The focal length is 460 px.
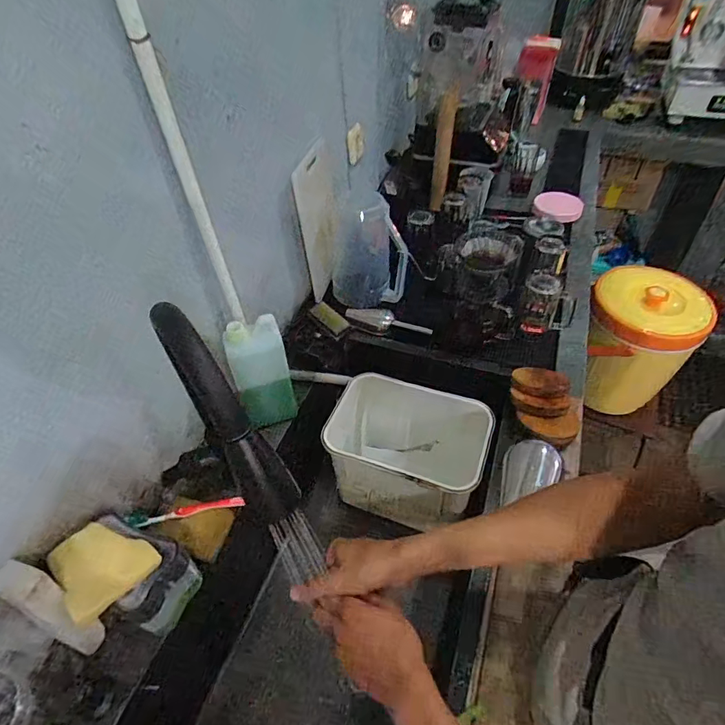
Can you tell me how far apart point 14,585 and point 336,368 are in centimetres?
57.9

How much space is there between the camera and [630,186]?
1.702m

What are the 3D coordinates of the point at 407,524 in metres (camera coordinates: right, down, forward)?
(0.086, 0.308, 0.868)

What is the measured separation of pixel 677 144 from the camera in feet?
4.984

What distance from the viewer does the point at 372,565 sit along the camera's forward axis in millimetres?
510

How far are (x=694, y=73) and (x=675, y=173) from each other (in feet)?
1.000

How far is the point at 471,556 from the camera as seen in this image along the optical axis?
0.499 meters

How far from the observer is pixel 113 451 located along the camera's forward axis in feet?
1.975

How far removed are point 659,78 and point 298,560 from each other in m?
2.089

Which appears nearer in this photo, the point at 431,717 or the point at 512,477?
the point at 431,717

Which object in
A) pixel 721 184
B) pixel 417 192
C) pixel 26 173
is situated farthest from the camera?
pixel 721 184

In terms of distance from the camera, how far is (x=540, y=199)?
3.982 ft

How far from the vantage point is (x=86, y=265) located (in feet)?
1.644

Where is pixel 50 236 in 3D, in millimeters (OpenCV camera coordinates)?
(-310, -125, 454)

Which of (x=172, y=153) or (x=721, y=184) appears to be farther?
(x=721, y=184)

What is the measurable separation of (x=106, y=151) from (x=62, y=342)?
0.209 meters

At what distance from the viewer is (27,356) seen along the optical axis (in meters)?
0.455

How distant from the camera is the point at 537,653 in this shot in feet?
1.768

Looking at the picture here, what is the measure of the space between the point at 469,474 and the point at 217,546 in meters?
0.464

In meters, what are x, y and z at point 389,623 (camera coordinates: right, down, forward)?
(0.029, 0.281, 0.492)

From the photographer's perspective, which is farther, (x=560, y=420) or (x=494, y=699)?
(x=560, y=420)

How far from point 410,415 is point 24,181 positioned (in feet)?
2.165

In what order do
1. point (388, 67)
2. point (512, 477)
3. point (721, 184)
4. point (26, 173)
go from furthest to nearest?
point (721, 184) → point (388, 67) → point (512, 477) → point (26, 173)
